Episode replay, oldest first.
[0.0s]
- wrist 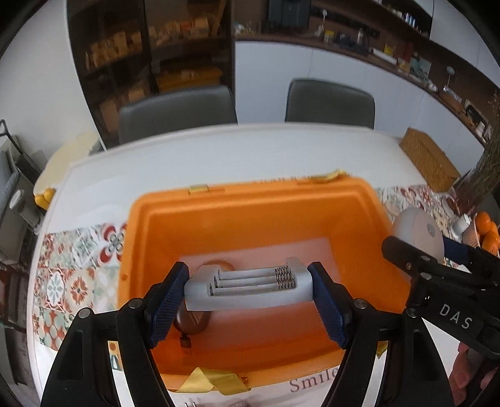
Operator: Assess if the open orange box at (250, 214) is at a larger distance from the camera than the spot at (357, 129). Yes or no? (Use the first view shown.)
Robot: no
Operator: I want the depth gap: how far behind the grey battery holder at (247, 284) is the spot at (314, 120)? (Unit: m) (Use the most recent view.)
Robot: Something like 0.49 meters.
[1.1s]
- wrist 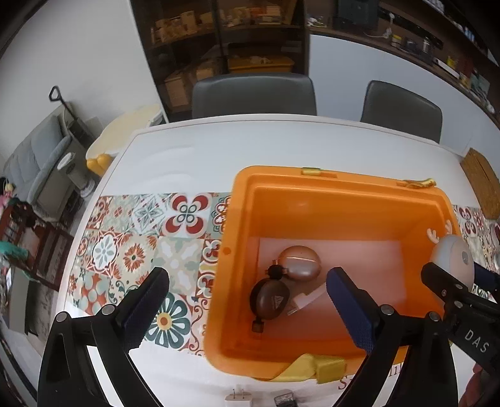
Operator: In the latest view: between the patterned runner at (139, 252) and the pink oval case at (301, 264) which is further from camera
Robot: The patterned runner.
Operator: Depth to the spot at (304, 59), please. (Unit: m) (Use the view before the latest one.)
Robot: 0.77 meters or so.
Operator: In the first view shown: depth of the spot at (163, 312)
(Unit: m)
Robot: Its depth is about 0.07 meters.
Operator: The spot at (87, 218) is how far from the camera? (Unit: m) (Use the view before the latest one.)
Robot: 0.34 meters from the camera.
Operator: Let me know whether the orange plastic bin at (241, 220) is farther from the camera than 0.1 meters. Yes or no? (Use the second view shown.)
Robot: yes
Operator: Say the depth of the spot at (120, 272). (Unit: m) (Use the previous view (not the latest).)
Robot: Looks like 0.14 meters.
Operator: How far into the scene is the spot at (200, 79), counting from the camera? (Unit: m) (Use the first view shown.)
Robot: Roughly 0.89 meters.
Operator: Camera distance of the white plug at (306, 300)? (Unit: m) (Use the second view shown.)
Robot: 0.20 meters, roughly.
